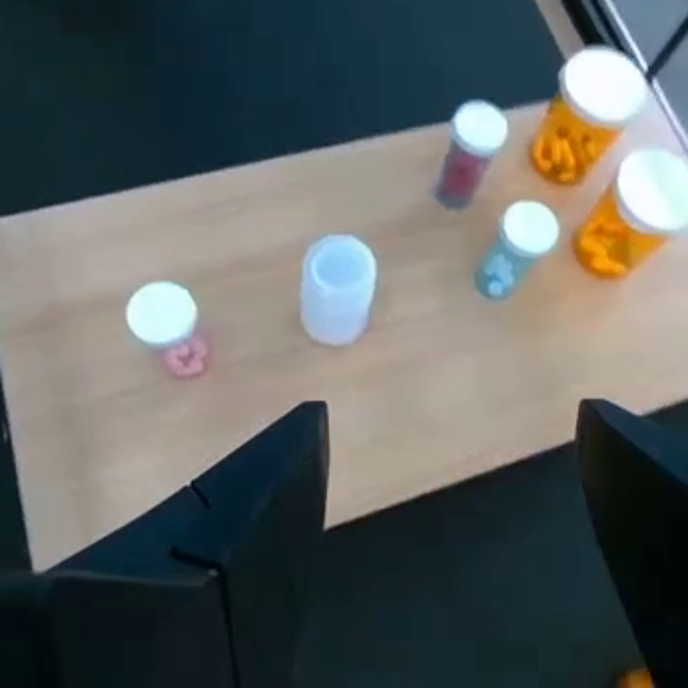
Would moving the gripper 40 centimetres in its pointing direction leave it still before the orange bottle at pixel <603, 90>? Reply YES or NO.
NO
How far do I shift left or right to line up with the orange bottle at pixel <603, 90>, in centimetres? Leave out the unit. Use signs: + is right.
+8.8
